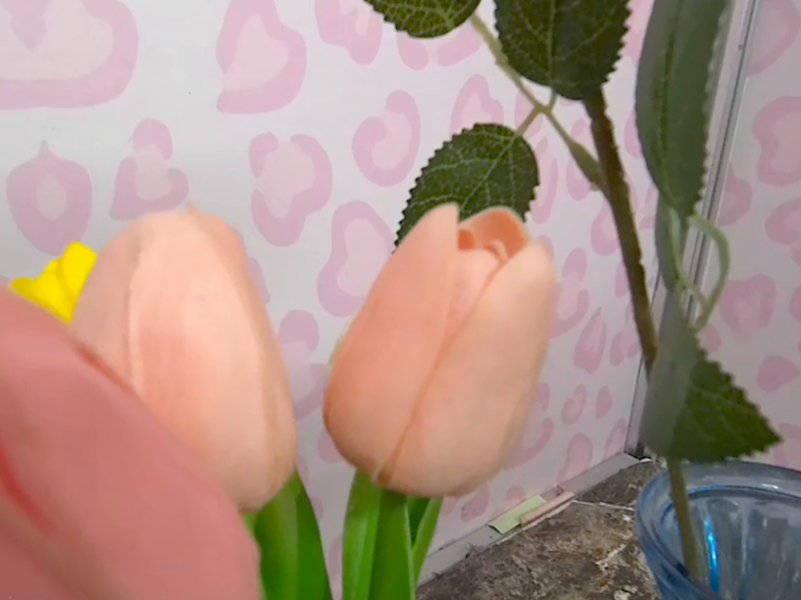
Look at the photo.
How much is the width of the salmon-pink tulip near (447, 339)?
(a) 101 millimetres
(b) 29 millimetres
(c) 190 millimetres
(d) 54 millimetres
(b) 29 millimetres
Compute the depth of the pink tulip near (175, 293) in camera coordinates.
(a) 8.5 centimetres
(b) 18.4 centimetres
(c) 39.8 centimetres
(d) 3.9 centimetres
(a) 8.5 centimetres
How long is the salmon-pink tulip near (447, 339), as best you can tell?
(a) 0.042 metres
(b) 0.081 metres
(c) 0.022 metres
(a) 0.042 metres
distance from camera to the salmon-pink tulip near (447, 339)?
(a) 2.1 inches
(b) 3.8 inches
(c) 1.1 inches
(b) 3.8 inches
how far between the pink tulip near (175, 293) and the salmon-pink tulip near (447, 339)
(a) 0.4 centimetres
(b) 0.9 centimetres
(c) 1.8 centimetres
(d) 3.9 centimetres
(d) 3.9 centimetres
